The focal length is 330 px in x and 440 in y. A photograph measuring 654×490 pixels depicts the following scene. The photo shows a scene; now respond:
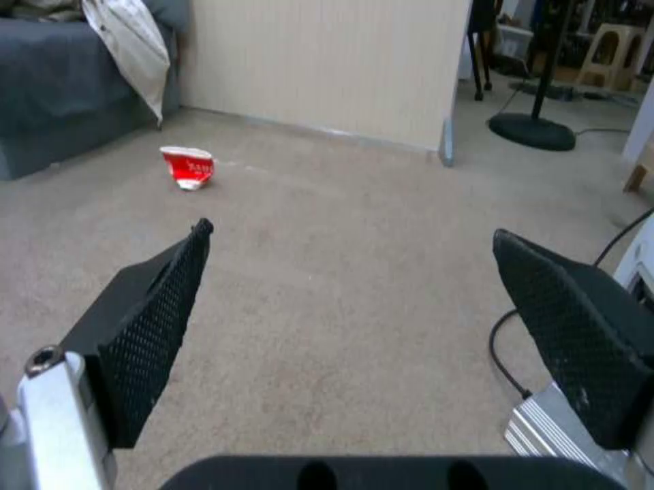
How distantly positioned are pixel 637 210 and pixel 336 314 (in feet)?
3.717

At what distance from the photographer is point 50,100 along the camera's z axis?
899 mm

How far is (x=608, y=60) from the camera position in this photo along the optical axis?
109.68 inches

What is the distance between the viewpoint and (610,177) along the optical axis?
4.288ft

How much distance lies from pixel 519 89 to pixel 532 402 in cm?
266.3

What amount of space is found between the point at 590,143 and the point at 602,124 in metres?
0.498

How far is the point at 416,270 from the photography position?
738 mm

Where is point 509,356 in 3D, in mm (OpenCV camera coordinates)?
(315, 142, 570)

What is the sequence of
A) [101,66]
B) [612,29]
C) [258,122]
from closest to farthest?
[101,66]
[258,122]
[612,29]

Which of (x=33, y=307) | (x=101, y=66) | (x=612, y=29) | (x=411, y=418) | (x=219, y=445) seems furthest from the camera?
(x=612, y=29)

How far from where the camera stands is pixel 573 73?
3.275m

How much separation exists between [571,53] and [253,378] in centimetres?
434.8

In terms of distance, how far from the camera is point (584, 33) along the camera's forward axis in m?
3.377

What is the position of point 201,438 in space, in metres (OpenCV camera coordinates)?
(-0.160, 0.183, 0.421)

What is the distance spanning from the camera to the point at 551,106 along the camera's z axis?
218.3 cm

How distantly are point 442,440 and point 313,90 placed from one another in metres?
1.131

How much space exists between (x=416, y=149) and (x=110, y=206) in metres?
1.043

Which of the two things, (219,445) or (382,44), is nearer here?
(219,445)

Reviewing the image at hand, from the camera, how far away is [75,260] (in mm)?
671

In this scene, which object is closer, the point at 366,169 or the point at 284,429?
the point at 284,429

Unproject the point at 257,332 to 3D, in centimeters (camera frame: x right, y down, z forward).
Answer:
(-11.8, 10.9, 56.8)

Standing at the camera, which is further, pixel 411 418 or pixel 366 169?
pixel 366 169

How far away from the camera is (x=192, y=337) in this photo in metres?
0.552
